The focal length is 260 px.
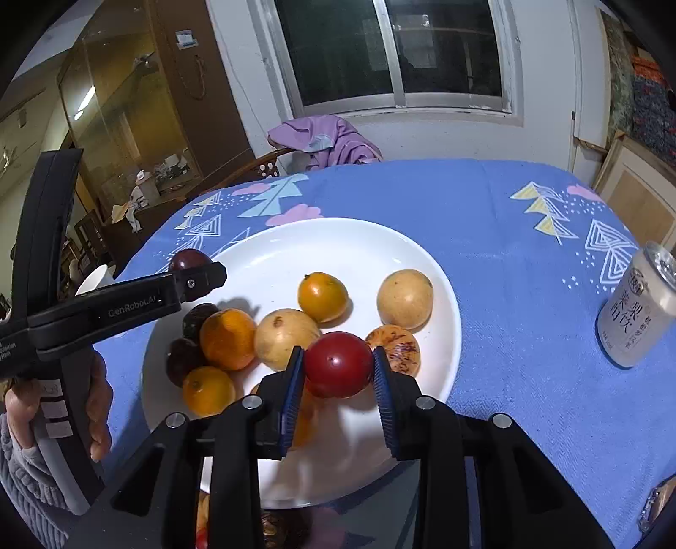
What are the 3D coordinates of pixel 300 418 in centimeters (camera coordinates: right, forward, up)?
(-2.0, 11.9, -6.6)

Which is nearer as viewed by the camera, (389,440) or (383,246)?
(389,440)

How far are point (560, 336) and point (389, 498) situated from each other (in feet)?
0.572

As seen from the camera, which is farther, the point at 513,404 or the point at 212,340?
the point at 212,340

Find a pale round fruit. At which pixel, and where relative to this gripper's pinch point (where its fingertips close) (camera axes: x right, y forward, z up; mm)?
(404, 299), offset (41, 37, 29)

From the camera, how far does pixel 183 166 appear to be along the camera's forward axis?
1.183 m

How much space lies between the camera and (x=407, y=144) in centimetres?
104.5

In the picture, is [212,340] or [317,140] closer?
[212,340]

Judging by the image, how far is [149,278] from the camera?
9.8 centimetres

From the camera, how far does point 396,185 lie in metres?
0.348

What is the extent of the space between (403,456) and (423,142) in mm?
1245

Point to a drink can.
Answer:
(638, 308)

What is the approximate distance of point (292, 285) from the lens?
243 millimetres

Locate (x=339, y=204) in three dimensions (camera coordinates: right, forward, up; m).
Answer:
(0.000, 0.340, 0.114)

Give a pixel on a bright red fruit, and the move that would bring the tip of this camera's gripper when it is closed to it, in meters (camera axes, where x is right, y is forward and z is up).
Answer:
(339, 364), offset (-0.001, -0.026, 0.005)

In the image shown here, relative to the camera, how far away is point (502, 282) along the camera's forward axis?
0.659ft

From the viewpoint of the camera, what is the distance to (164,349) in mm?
193

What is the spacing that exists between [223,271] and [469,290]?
0.651 ft

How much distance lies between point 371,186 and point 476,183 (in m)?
0.157

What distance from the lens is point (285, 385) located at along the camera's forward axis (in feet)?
0.284
